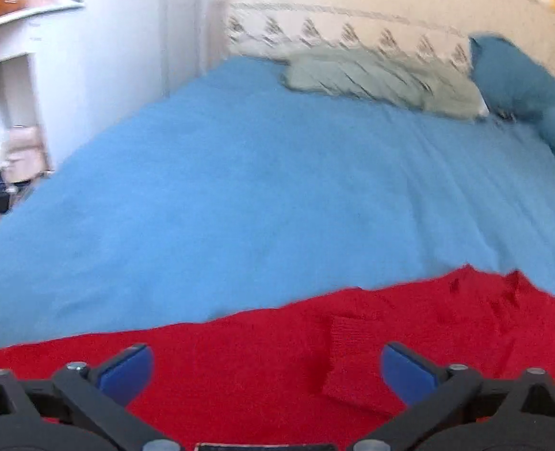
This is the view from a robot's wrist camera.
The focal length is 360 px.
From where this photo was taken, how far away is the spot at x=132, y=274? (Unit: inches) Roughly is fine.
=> 13
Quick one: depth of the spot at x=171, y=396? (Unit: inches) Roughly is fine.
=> 9
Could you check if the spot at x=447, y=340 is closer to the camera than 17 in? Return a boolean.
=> true
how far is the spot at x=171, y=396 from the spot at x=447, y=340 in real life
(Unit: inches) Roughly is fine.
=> 9
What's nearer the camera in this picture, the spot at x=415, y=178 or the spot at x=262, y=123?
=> spot at x=415, y=178
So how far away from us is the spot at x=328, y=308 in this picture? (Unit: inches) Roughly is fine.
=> 12
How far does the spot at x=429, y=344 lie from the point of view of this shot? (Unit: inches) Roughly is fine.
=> 11
